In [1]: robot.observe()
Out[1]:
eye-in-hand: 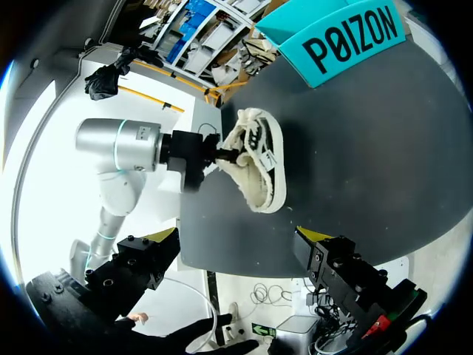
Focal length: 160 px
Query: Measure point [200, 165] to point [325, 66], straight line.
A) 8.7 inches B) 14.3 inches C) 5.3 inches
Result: B) 14.3 inches
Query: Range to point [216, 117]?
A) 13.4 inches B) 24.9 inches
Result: B) 24.9 inches
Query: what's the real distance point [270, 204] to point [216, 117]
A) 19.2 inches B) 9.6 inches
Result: A) 19.2 inches
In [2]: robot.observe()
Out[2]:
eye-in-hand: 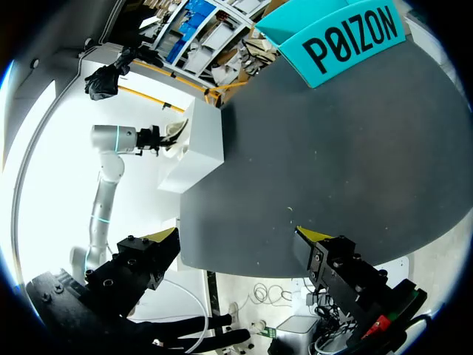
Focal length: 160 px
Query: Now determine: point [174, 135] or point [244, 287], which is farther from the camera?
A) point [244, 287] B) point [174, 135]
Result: A) point [244, 287]
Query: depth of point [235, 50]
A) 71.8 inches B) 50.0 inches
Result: A) 71.8 inches
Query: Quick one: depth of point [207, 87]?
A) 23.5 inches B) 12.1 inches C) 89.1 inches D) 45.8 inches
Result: C) 89.1 inches
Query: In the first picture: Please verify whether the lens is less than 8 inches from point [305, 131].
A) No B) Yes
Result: A) No
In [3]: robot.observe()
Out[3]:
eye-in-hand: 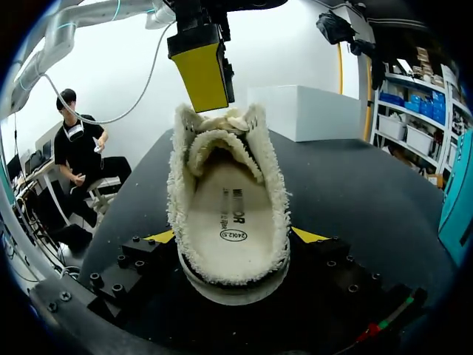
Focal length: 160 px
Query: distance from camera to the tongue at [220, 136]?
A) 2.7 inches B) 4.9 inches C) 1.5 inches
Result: B) 4.9 inches
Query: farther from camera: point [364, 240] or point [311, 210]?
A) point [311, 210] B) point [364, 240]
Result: A) point [311, 210]
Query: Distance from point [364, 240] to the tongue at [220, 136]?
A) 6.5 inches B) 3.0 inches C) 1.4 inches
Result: A) 6.5 inches
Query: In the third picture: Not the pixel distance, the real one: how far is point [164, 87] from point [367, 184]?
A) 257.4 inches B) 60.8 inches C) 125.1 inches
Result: B) 60.8 inches
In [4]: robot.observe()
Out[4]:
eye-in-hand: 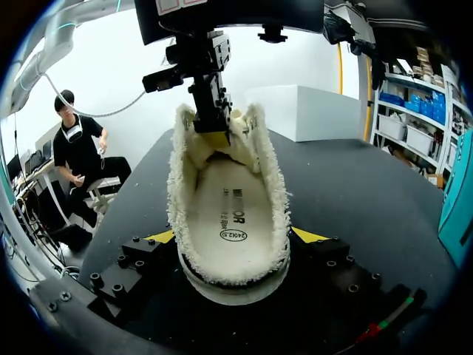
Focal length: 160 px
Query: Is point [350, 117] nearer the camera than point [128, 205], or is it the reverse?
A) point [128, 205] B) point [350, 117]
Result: A) point [128, 205]
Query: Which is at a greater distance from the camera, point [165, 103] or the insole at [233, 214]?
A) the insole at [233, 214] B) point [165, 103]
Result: B) point [165, 103]
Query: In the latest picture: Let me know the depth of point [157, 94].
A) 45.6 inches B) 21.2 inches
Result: A) 45.6 inches
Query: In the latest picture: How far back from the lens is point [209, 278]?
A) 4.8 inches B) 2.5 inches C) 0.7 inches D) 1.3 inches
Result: B) 2.5 inches
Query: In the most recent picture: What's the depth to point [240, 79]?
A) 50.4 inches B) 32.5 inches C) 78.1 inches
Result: A) 50.4 inches
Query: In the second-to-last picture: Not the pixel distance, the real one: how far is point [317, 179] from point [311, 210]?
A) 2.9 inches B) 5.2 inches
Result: A) 2.9 inches
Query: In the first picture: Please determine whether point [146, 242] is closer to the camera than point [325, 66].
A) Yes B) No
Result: A) Yes
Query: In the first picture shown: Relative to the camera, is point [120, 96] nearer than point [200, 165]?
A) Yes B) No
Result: B) No
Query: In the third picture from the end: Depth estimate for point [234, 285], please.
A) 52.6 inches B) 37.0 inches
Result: A) 52.6 inches
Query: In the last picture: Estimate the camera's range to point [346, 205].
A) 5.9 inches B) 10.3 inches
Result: A) 5.9 inches
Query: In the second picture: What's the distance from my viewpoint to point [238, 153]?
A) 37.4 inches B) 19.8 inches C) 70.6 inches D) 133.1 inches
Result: B) 19.8 inches
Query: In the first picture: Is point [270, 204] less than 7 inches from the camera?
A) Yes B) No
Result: B) No
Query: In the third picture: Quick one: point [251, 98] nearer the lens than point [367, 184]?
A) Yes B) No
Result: B) No
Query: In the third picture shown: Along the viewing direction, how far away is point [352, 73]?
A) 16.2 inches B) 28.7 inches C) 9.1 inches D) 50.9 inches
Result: D) 50.9 inches
